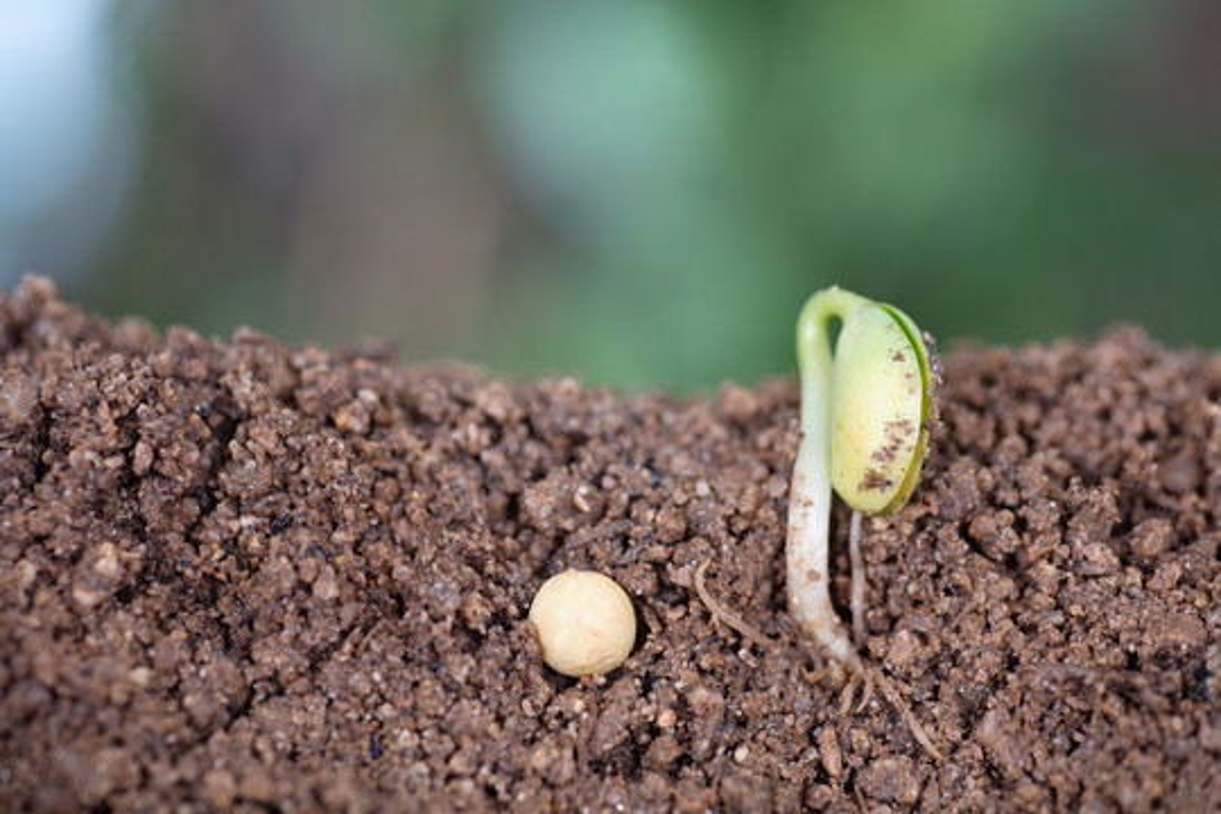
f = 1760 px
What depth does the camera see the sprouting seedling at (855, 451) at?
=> Around 4.7 inches
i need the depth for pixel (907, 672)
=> Around 4.8 inches
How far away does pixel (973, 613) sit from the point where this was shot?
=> Around 4.8 inches
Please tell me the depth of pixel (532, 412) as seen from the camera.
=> Around 5.3 inches
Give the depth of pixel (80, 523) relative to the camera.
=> Around 4.6 inches
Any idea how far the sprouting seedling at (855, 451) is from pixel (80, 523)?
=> Around 2.0 inches
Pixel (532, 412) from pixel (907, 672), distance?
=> Around 1.4 inches
